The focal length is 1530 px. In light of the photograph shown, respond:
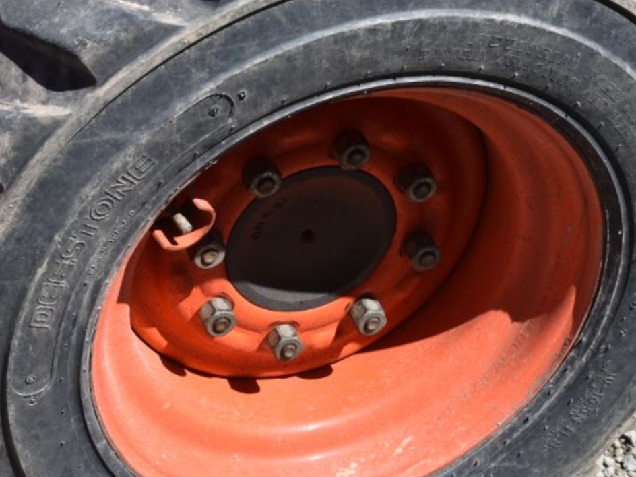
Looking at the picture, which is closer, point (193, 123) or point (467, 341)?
point (193, 123)

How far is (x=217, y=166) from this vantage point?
2.40m

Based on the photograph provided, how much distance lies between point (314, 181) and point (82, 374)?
50 cm

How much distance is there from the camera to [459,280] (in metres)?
2.82

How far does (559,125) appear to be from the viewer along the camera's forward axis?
2326 millimetres

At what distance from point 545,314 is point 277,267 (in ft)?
1.60

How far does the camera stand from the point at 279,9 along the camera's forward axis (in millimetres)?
2020

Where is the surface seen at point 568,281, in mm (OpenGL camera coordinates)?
(434, -74, -2645)

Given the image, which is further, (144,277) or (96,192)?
(144,277)

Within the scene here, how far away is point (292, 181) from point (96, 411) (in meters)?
0.48

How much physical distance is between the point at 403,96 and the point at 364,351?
66 cm

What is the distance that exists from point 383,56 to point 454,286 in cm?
80

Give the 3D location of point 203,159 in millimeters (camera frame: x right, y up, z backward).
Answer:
(-159, 109, -2119)

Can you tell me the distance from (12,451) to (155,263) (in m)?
0.40

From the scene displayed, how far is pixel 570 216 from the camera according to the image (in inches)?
102

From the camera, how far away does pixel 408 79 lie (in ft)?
7.10

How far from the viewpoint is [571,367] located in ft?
8.66

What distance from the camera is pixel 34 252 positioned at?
2.09 m

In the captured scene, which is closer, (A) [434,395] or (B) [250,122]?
(B) [250,122]

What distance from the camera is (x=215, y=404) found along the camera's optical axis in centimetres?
268

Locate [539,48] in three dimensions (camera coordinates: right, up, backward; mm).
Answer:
(316, 272, -2199)
